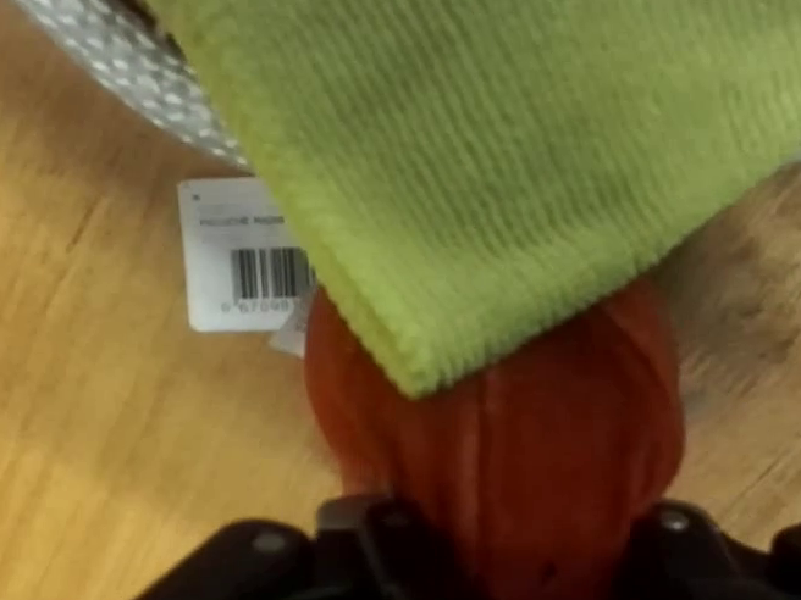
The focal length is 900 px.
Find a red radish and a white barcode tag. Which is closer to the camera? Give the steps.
Red radish: pixel (551, 416), depth ≈ 13.1 cm
White barcode tag: pixel (246, 264), depth ≈ 18.1 cm
Compare the depths: 13.1 < 18.1
Closer: red radish
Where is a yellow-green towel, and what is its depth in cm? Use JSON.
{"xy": [575, 99], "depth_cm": 12.2}
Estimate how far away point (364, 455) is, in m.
0.142
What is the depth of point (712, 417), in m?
0.193
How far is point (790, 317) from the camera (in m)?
0.182
